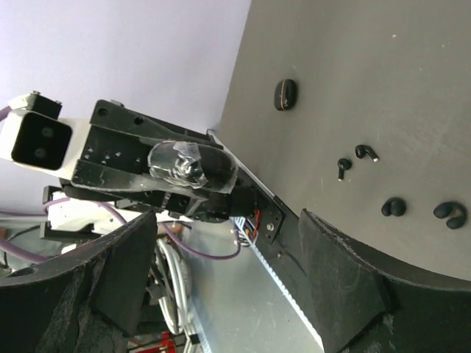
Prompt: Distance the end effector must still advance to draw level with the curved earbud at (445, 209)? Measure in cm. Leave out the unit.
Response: 7.8

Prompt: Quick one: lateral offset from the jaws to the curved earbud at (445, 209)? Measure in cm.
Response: 21.3 to the right

